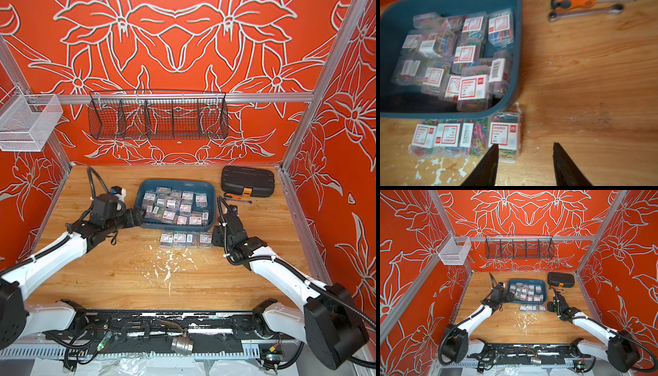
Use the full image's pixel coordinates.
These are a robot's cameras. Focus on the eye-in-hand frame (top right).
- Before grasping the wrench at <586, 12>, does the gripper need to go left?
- nope
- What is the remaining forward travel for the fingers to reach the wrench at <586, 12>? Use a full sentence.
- The remaining forward travel before the fingers are even with the wrench at <586, 12> is 19 centimeters.
